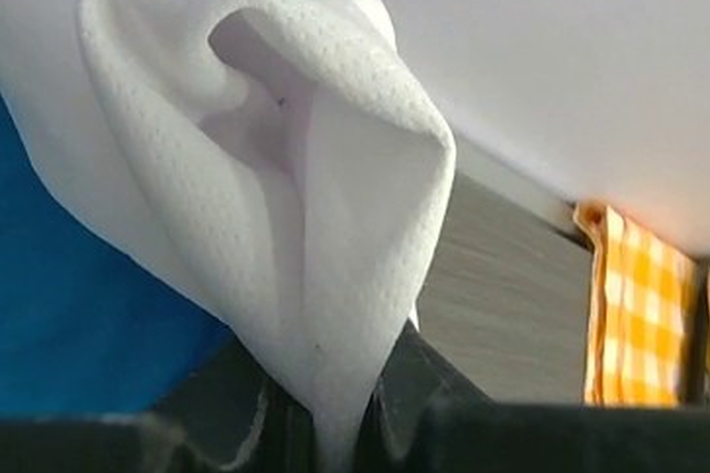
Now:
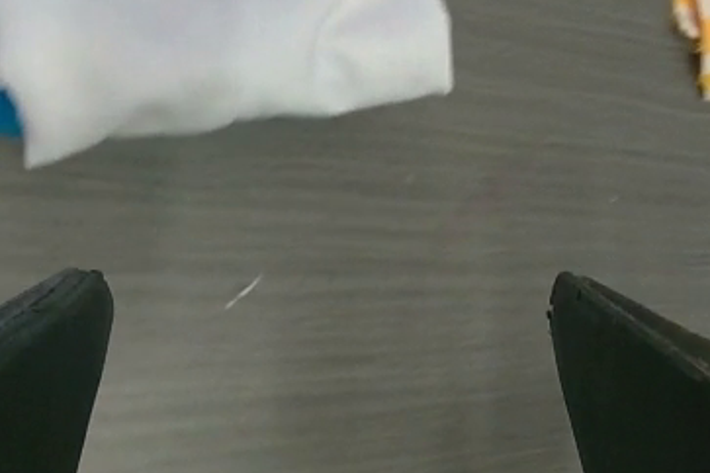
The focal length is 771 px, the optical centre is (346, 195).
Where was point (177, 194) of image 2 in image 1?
out of view
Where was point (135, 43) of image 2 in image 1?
out of view
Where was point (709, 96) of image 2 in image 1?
out of view
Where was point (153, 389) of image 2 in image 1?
out of view
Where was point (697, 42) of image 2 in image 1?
hidden
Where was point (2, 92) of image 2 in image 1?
out of view
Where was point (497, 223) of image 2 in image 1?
out of view
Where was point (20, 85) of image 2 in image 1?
out of view
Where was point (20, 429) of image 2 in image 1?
on the gripper
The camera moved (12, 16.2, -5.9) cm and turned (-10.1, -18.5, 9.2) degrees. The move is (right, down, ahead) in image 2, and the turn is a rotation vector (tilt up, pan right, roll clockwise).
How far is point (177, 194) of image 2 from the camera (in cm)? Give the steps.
In image 1: out of view, so can't triangulate
Depth ≈ 36.1 cm
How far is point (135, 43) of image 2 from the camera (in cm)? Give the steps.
In image 1: out of view, so can't triangulate
Depth ≈ 29.4 cm
